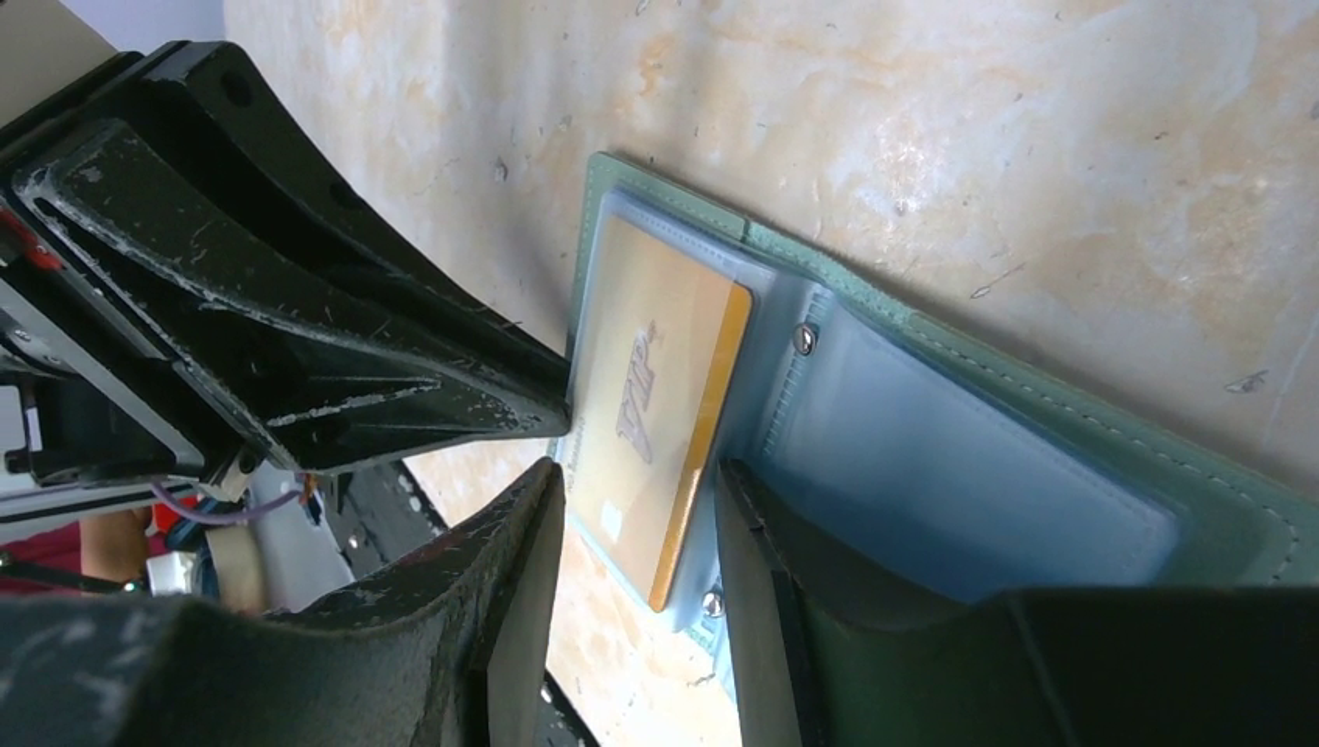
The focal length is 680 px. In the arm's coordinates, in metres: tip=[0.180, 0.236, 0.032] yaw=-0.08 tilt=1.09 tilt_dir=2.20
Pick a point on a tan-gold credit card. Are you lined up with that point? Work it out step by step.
Tan-gold credit card: at (666, 312)
Where the gripper would land if lowered vertically: (670, 465)
Error right in the image: about -0.002 m
Error up in the image: about 0.035 m
Image right, in the arm's axes = (cos(yaw), sin(yaw)) = (cos(-0.08), sin(-0.08)) = (0.997, -0.080)
Image up, in the arm's axes = (-sin(yaw), cos(yaw)) = (0.080, 0.997)
Move = error right * image right + error up * image up = -0.002 * (0.997, -0.080) + 0.035 * (0.080, 0.997) = (0.001, 0.035) m
New position = tip + move = (0.180, 0.236) + (0.001, 0.035) = (0.181, 0.271) m
Distance to move = sqrt(0.001^2 + 0.035^2) = 0.035 m
Lined up (within 0.02 m)? 0.035 >= 0.02, so no
